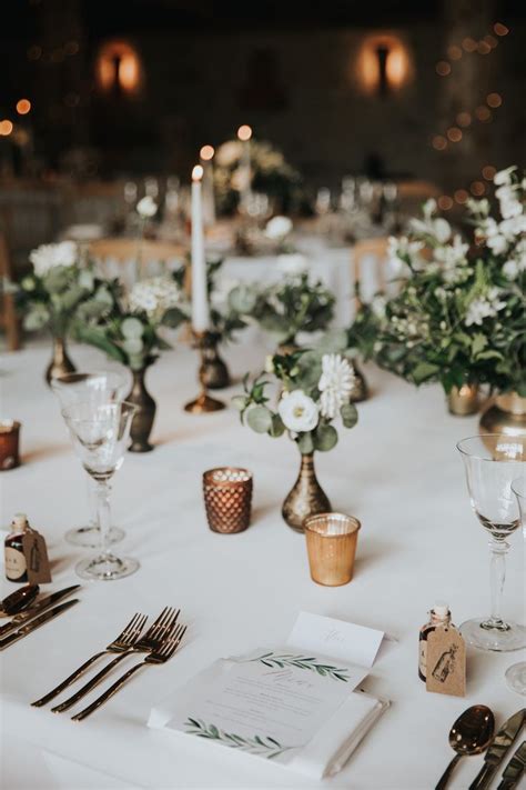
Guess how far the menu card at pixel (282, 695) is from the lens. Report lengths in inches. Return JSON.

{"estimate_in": 49.6}

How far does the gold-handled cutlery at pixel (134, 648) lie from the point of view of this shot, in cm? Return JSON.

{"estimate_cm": 133.8}

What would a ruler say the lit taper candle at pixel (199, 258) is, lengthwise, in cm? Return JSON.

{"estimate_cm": 22.8}

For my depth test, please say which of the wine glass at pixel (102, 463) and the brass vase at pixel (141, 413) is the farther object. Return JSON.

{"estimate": "brass vase"}

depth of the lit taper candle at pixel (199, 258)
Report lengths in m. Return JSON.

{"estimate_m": 1.968}

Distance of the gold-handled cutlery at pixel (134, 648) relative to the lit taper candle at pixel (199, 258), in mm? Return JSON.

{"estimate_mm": 758}

